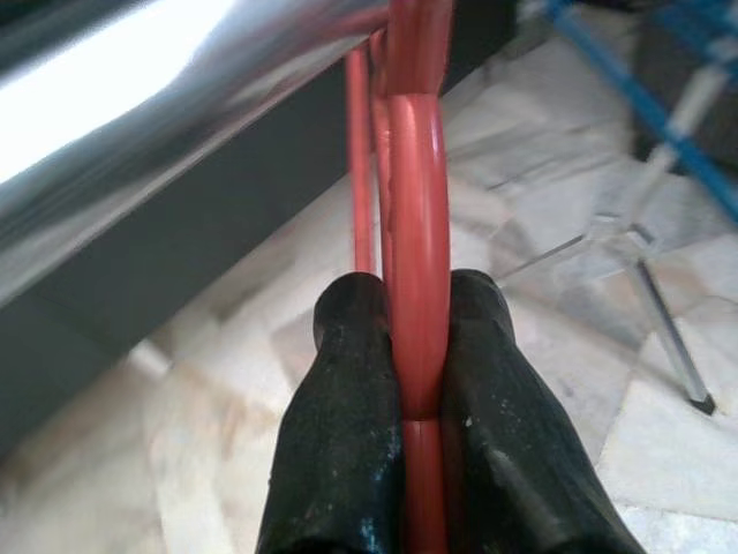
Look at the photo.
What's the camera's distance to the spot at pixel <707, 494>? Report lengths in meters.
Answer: 0.637 m.
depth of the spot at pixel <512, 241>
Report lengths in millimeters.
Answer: 924 mm.
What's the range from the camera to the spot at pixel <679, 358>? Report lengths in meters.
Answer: 0.642 m.
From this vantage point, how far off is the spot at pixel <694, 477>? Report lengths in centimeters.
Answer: 65.1 cm.
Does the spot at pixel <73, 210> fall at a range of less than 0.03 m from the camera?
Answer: No.
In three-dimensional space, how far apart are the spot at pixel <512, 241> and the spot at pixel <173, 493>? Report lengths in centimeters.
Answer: 78.3 cm.
